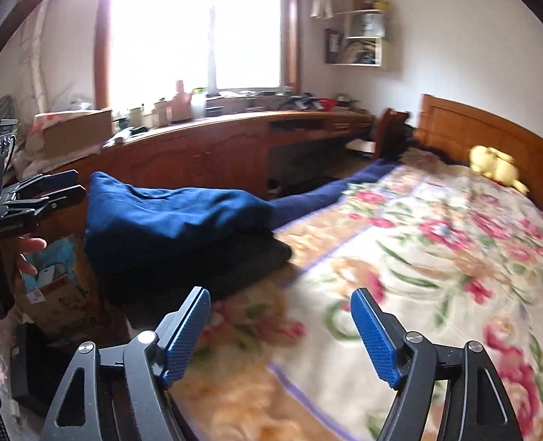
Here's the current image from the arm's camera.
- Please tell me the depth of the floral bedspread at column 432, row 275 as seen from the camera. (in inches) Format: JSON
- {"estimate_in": 13.9}
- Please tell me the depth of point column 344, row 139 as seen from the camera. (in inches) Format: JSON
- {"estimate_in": 58.3}
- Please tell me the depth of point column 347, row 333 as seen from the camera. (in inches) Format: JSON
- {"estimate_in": 10.4}
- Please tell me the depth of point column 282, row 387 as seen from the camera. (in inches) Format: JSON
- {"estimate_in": 8.0}
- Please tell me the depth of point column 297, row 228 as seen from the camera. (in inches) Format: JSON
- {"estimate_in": 19.7}
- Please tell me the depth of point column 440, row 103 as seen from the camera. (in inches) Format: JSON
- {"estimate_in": 42.9}
